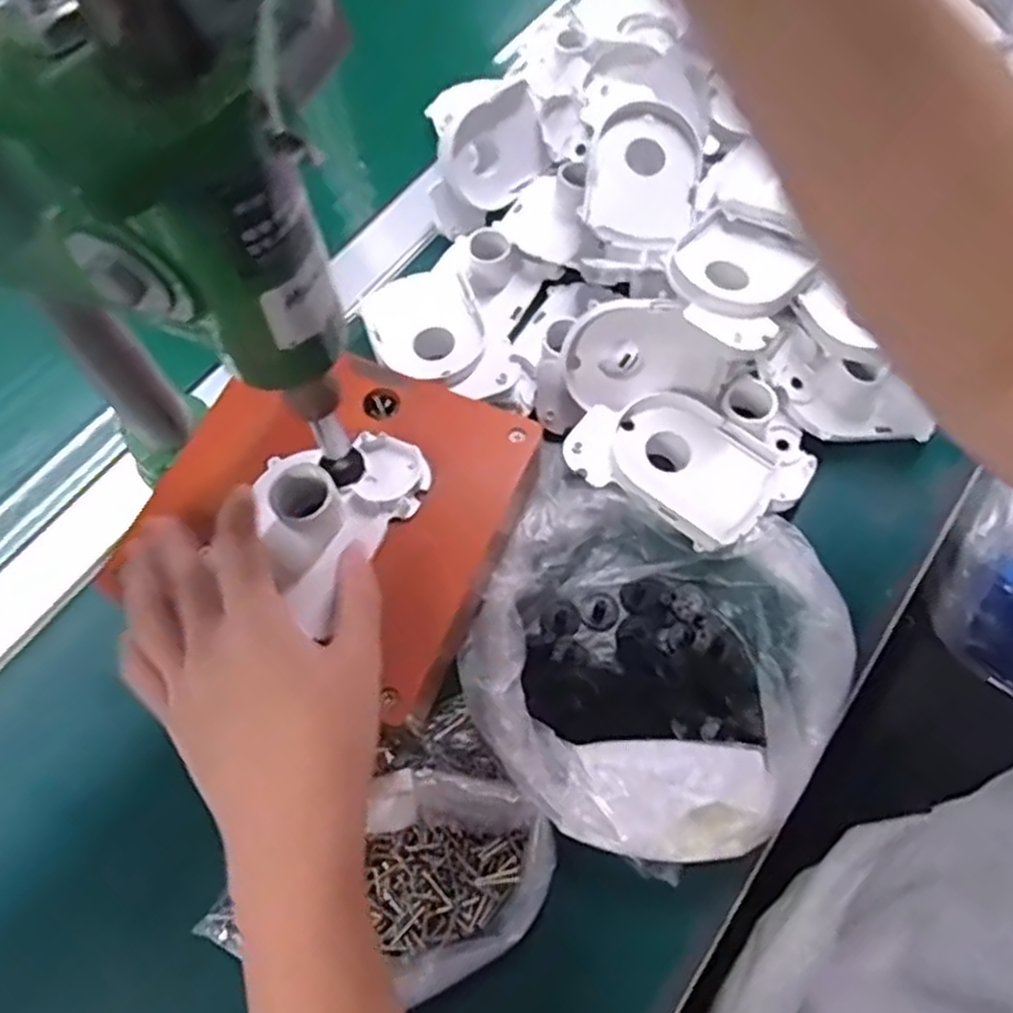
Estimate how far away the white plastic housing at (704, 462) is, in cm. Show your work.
Edge pixels: (594, 407), (792, 506)
Actual span ≈ 11.9 cm
Span in the image = √((792 - 594)² + (506 - 407)²) = 221 px
Focal length ≈ 760 px
Depth = focal length × actual span / span in the image = 760 × 11.9 / 221 = 40.9 cm
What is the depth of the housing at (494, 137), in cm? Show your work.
Edge pixels: (471, 81), (503, 208)
Actual span ≈ 8.5 cm
Span in the image = √((503 - 471)² + (208 - 81)²) = 131 px
Depth = focal length × actual span / span in the image = 760 × 8.5 / 131 = 49.3 cm
